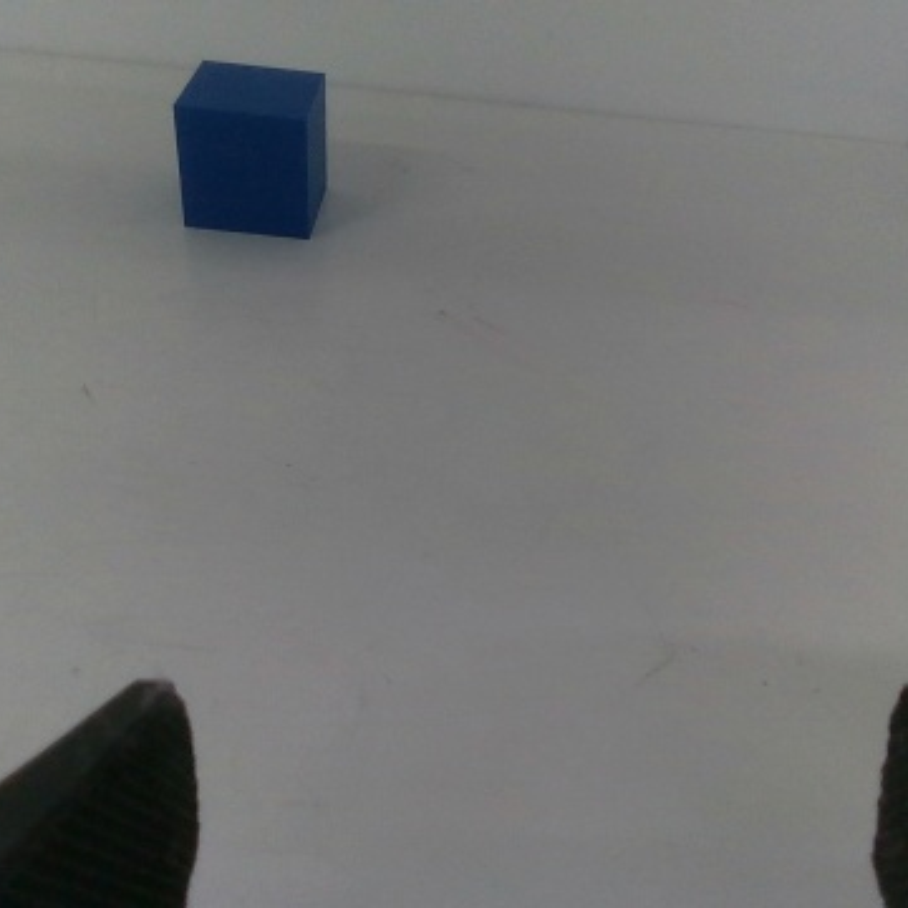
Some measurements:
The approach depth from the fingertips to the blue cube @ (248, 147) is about 36.0 centimeters.
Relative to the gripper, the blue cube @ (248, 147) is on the left.
